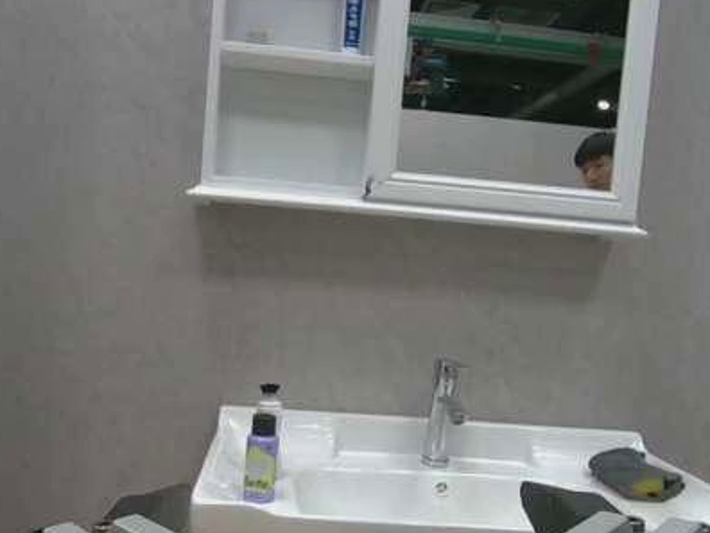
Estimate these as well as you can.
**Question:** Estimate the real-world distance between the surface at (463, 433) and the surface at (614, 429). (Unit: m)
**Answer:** around 0.31 metres

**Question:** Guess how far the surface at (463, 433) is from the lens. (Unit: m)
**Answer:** around 1.31 metres

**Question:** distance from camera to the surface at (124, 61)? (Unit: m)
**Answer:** around 1.28 metres

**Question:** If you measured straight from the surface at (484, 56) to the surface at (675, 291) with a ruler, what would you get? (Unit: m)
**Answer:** around 0.58 metres

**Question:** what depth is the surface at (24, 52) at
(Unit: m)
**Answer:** around 1.26 metres

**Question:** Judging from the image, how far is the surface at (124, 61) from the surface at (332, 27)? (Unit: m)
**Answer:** around 0.38 metres

